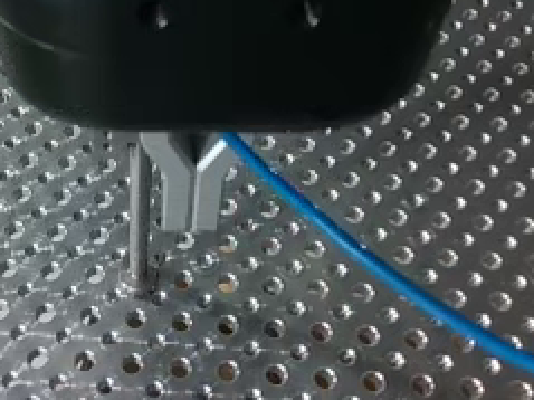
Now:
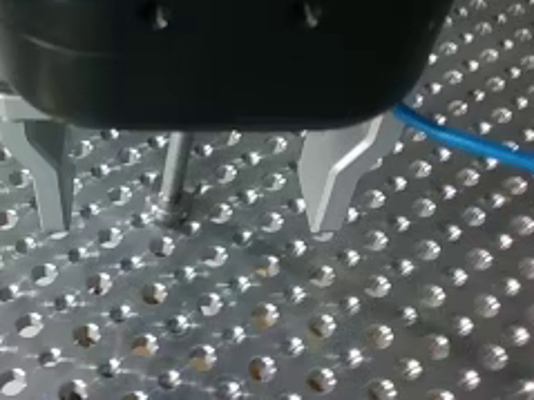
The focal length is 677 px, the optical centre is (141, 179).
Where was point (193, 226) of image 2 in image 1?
[161, 296]
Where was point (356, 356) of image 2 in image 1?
out of view
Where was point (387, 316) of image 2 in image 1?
[331, 360]
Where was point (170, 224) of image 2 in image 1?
[141, 295]
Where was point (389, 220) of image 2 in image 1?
[330, 268]
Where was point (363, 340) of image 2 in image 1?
[311, 385]
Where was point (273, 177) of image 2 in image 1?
[228, 239]
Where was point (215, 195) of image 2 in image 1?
[178, 264]
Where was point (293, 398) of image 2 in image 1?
out of view
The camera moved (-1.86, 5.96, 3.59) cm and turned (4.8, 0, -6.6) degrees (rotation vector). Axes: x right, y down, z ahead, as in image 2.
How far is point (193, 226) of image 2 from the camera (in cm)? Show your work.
In image 1: (161, 296)
Lens distortion: small
With the camera's turn undone = (161, 296) rotated by (-4.8, 0, 6.6) degrees = (144, 357)
Parallax in y = 357 - 226 = 131 px
Pixels from centre = 357 - 179 = 178 px
Depth = (focal length × move down - pixels from centre × move ahead) / parallax = (677 × 5.96 - 178 × 3.59) / 131 = (4034.92 - 639.02) / 131 = 3395.9 / 131 = 25.9 cm
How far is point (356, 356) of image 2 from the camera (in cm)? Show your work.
In image 1: out of view, so can't triangulate
Estimated depth ≈ 23.6 cm
